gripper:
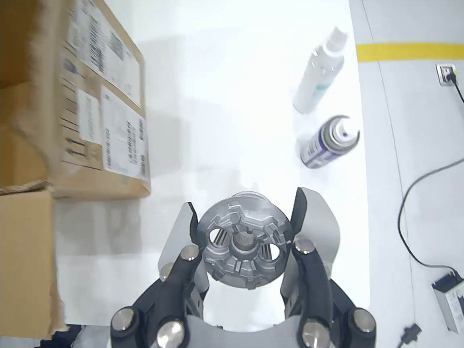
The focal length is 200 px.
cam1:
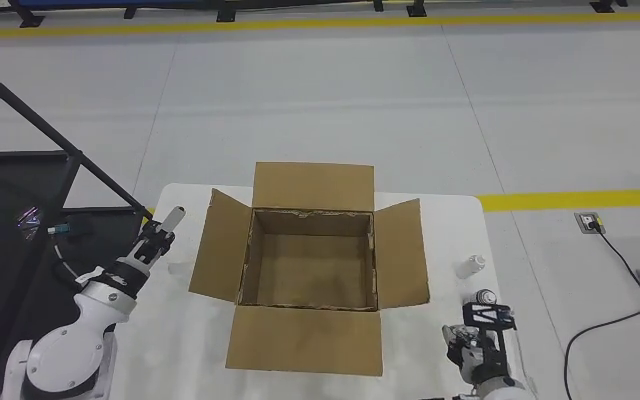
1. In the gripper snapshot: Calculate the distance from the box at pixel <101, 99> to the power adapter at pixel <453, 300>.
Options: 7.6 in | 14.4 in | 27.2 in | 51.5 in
51.5 in
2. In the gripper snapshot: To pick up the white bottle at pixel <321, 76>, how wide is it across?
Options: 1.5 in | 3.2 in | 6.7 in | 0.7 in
1.5 in
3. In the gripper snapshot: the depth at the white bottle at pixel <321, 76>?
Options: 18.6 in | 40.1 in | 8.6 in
8.6 in
